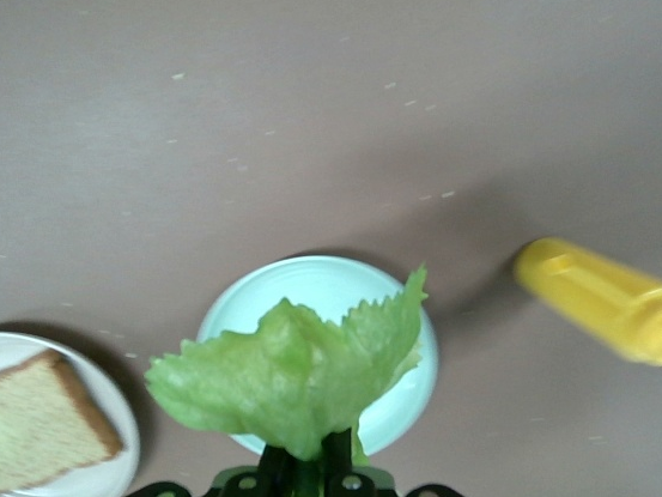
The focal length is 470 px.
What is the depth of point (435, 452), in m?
0.457
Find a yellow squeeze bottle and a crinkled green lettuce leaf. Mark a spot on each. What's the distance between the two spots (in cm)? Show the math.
Yellow squeeze bottle: pixel (614, 301), depth: about 28.1 cm
Crinkled green lettuce leaf: pixel (291, 376), depth: about 14.7 cm
Offset in the image plane: about 18.3 cm
Depth offset = 28.1 - 14.7 = 13.4 cm
Straight-line distance = sqrt(offset in the image plane^2 + depth offset^2) = sqrt(18.3^2 + 13.4^2) = 22.7 cm
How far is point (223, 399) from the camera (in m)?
0.150
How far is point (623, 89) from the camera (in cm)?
35.6
